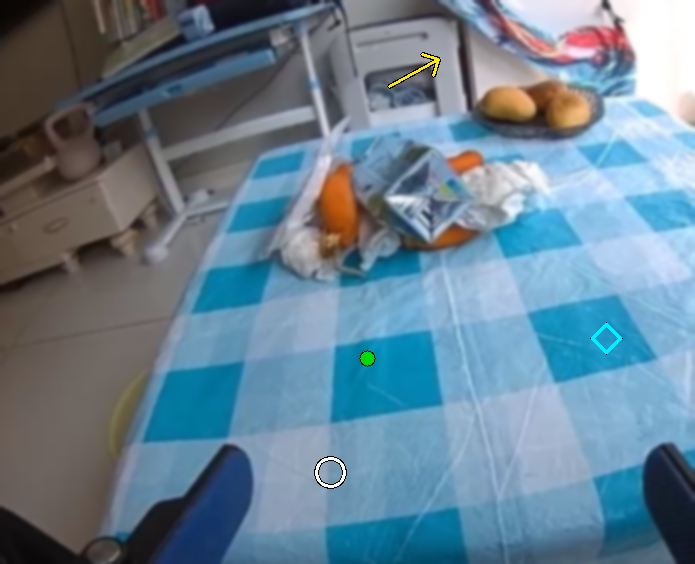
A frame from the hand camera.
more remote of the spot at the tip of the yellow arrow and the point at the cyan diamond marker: spot at the tip of the yellow arrow
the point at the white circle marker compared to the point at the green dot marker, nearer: point at the white circle marker
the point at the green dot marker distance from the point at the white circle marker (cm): 7
